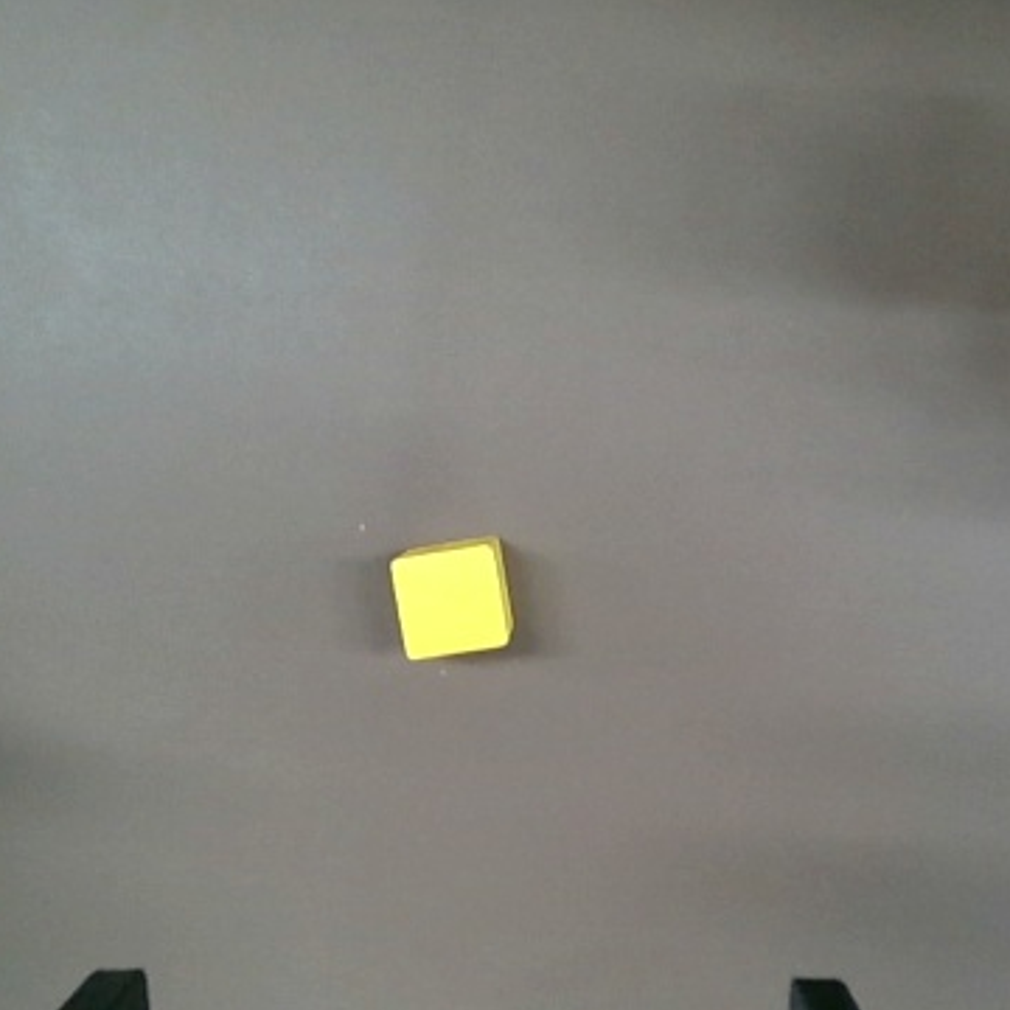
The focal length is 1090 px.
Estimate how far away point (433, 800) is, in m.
0.580
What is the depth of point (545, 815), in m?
0.580
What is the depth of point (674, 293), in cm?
53.6
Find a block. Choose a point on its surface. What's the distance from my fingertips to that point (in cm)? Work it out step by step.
Where the fingertips would meet: pixel (479, 1005), depth: about 16.4 cm
Block: pixel (453, 598), depth: about 51.2 cm
Forward = object depth - fingertip depth = 51.2 - 16.4 = 34.8 cm
Right of the fingertips: about -3.5 cm
Down from the fingertips: about -6.5 cm
Total distance = sqrt(forward^2 + right^2 + down^2) = sqrt(34.8^2 + (-3.5)^2 + (-6.5)^2) = 35.6 cm
